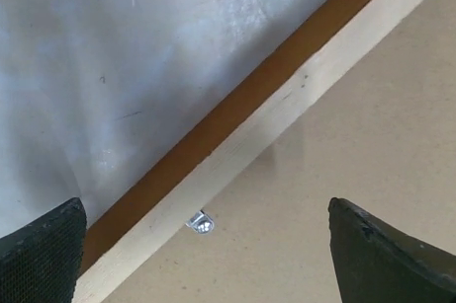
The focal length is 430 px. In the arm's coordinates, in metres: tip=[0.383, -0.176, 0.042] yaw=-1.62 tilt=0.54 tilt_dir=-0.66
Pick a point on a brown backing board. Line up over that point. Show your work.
Brown backing board: pixel (202, 140)
Going straight down, the gripper lands at: (199, 196)
Offset right in the picture ≈ 0.003 m
Offset up in the picture ≈ 0.020 m
Picture right, in the arm's axes = (cos(yaw), sin(yaw)) = (cos(-1.62), sin(-1.62)) = (-0.049, -0.999)
Picture up, in the arm's axes = (-sin(yaw), cos(yaw)) = (0.999, -0.049)
Move = offset right × picture right + offset up × picture up = 0.003 × (-0.049, -0.999) + 0.020 × (0.999, -0.049) = (0.020, -0.004) m
New position = tip + move = (0.383, -0.176) + (0.020, -0.004) = (0.403, -0.180) m
Distance to move = √(0.020² + (-0.004)²) = 0.02040 m
Lined up already (within 0.02 m)? 0.02040 ≥ 0.02, so no
